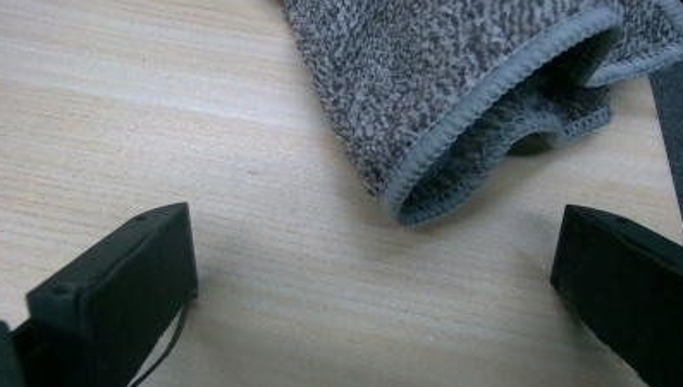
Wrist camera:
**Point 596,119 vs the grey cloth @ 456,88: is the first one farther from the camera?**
Yes

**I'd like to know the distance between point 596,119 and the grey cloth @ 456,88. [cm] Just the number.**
6.0

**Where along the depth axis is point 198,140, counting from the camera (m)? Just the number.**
0.118

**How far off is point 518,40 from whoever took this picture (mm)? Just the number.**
74

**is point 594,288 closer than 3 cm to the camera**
No

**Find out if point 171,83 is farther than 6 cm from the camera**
Yes

